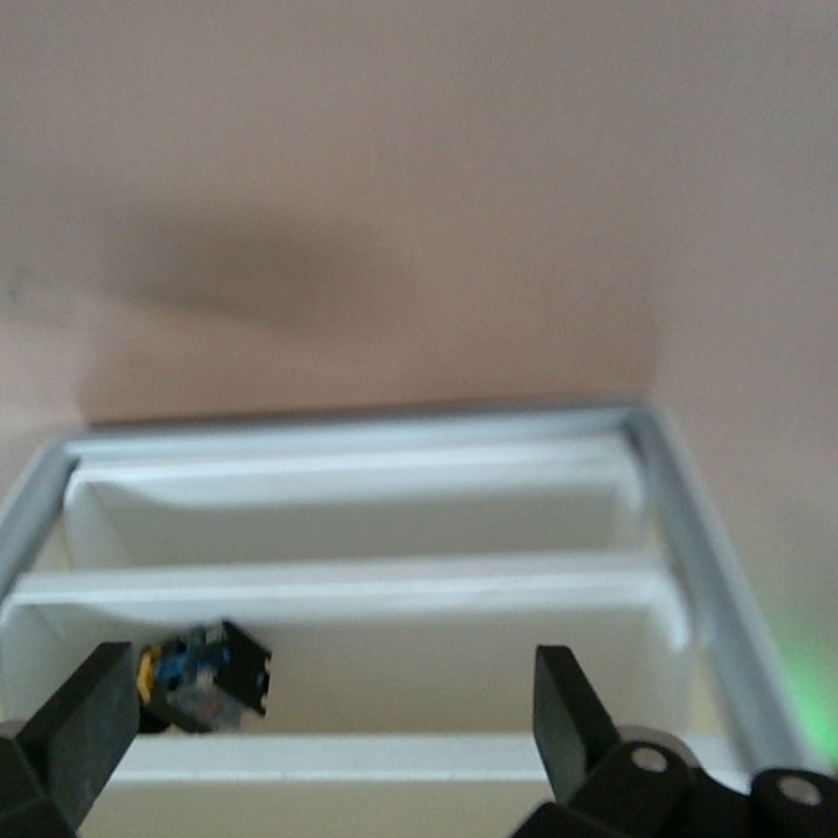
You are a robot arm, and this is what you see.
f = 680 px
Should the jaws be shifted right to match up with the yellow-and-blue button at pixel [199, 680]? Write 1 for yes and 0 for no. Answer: 0
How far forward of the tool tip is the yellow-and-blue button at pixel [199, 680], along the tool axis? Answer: Approx. 0.097 metres.
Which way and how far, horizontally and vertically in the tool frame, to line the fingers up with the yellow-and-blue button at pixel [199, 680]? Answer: Left by 0.059 metres, down by 0.046 metres.
